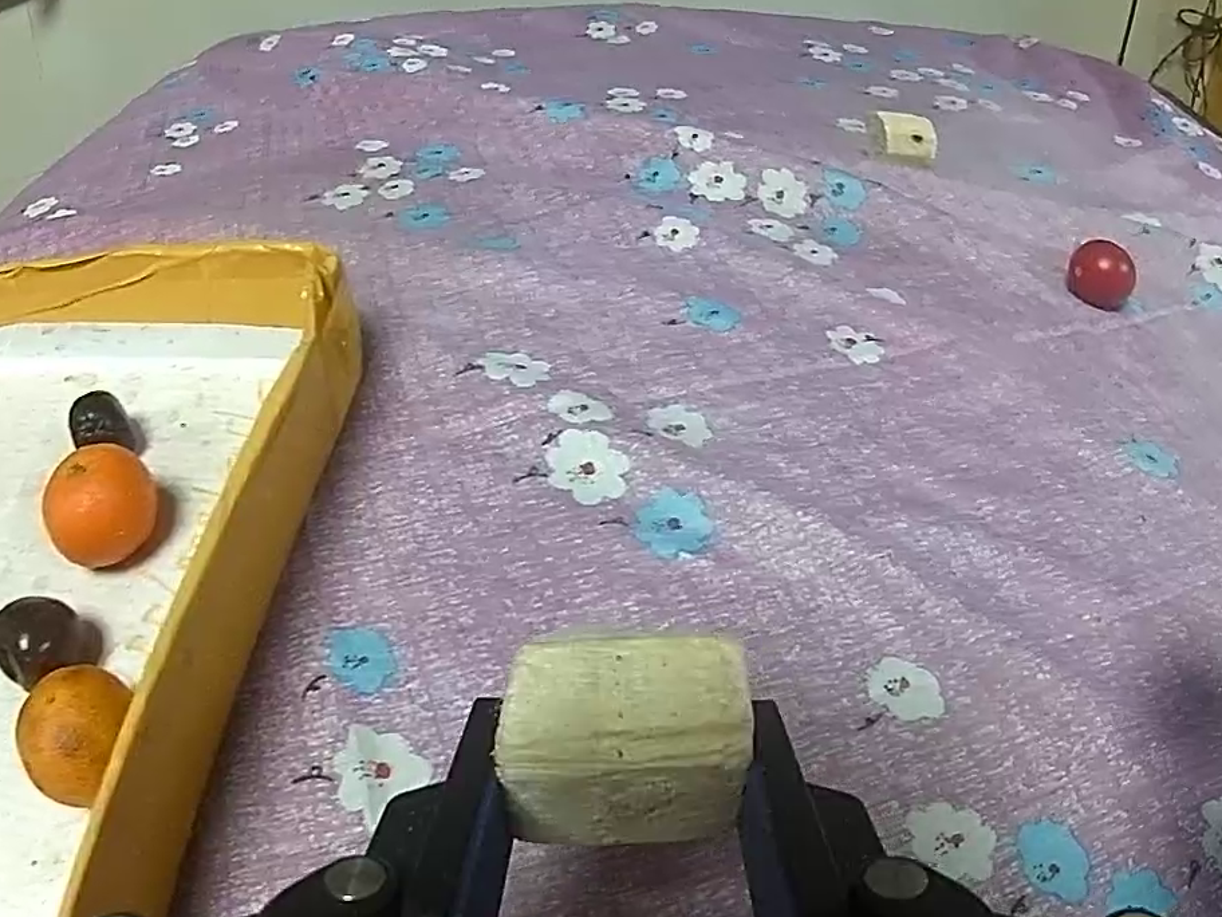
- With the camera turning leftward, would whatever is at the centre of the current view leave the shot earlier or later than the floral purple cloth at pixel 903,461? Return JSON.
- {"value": "later"}
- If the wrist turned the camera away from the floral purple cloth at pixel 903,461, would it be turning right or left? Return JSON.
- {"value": "left"}
